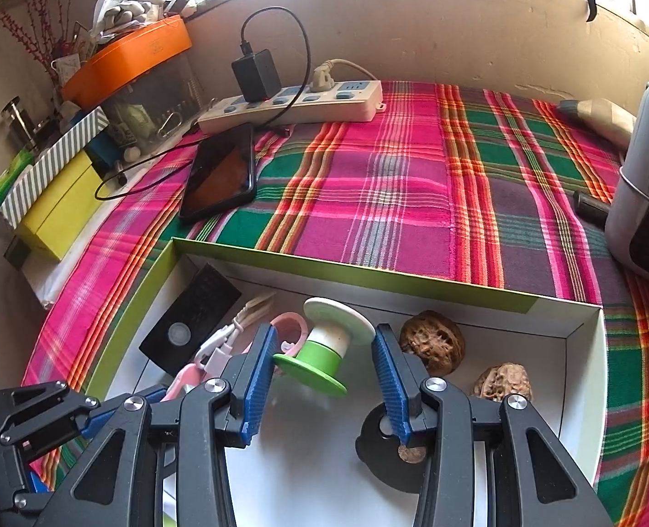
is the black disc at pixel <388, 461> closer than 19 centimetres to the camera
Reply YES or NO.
YES
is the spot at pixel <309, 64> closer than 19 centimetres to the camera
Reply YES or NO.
NO
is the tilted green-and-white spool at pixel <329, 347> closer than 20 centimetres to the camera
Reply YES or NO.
YES
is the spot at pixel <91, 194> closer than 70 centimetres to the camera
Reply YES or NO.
YES
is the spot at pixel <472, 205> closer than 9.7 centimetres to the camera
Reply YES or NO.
NO
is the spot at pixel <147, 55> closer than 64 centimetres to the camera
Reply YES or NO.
YES
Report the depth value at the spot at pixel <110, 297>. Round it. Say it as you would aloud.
twenty centimetres
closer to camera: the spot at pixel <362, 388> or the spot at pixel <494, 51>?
the spot at pixel <362, 388>
